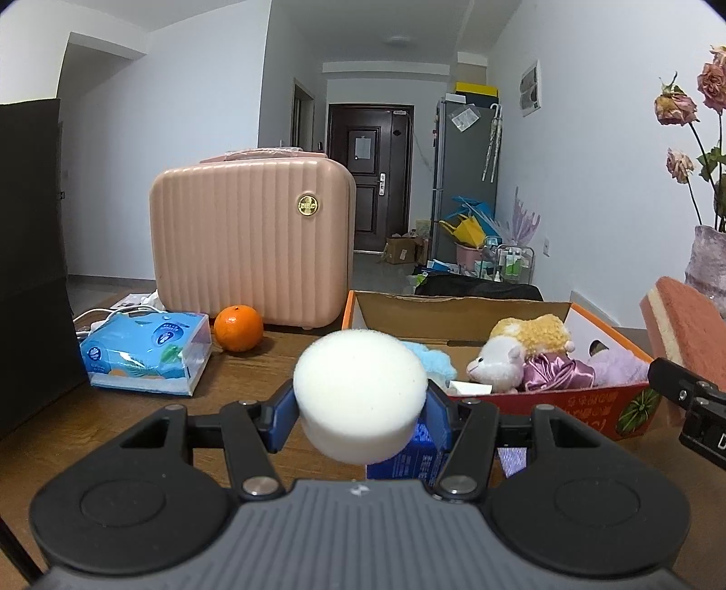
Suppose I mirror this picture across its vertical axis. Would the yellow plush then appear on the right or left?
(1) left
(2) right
1
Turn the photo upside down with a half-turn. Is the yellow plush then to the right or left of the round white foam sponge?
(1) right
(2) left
2
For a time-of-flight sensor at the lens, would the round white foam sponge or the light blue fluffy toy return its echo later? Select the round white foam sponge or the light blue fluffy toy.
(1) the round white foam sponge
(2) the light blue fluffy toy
2
